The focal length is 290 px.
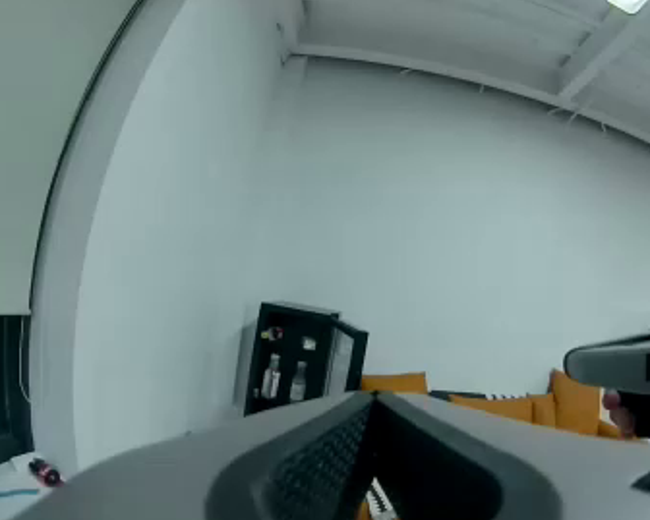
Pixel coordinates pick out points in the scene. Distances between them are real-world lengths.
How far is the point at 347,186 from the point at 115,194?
4.167 feet

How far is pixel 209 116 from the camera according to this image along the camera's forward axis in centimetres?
124.4

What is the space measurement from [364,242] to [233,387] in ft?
3.84

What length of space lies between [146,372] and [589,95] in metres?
3.15

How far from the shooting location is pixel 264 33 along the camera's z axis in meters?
1.48

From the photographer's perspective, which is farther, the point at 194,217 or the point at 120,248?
the point at 194,217

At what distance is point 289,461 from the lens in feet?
0.22

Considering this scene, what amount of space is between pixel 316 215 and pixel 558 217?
1.63 m

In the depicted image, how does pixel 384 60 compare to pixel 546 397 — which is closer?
pixel 546 397

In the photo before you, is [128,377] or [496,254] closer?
[128,377]

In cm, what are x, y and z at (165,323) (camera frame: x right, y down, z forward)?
(-69.6, 27.6, 120.6)

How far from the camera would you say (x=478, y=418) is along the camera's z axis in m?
0.08

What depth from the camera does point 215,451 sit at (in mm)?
71

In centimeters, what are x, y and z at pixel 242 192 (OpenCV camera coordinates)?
(-51.0, -41.3, 176.5)

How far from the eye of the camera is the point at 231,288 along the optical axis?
1720mm

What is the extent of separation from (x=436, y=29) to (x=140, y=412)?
2.63m

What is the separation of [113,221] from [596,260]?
2.64 meters

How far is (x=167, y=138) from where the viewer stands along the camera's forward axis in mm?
1005

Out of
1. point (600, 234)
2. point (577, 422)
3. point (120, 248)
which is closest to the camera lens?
point (120, 248)

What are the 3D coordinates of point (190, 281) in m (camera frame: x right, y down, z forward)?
(-0.645, 0.103, 1.365)

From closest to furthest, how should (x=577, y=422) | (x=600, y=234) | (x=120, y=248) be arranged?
(x=120, y=248)
(x=577, y=422)
(x=600, y=234)

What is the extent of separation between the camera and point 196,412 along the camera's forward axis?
1526 millimetres

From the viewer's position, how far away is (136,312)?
39.99 inches
